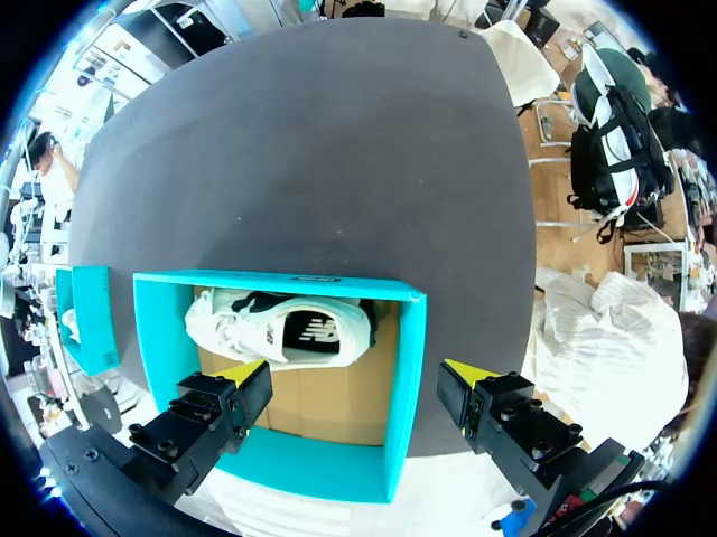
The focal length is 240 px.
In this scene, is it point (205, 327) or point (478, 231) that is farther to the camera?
point (478, 231)

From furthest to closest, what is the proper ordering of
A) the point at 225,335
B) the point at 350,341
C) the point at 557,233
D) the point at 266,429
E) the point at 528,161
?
the point at 557,233 → the point at 266,429 → the point at 528,161 → the point at 225,335 → the point at 350,341

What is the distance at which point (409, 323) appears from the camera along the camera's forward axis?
24.1 centimetres

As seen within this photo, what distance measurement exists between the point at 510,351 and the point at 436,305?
166 mm

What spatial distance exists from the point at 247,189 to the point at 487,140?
41.8 centimetres

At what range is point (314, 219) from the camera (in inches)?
13.37

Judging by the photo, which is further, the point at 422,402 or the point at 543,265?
the point at 543,265

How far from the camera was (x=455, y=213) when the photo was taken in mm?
324

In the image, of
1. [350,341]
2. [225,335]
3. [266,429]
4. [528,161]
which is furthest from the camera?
[266,429]

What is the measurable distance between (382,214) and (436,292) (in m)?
0.138

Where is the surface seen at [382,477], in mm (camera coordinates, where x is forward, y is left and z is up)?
(259, -40, -308)

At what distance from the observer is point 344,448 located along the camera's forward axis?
0.330 metres

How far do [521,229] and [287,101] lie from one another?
1.533ft

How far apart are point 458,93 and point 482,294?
14.45 inches

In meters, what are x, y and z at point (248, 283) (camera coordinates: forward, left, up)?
(0.205, 0.101, -0.009)

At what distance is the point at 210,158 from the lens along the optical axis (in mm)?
351

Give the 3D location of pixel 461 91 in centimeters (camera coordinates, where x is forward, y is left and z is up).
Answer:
(31.2, -19.6, 34.3)

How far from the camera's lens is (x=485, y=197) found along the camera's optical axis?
31.9 centimetres

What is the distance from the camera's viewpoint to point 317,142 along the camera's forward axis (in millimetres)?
335

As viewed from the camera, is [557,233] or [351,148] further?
[557,233]

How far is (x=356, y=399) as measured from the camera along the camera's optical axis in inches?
13.36

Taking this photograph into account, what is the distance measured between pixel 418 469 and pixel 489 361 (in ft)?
0.859

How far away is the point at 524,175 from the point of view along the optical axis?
12.25 inches
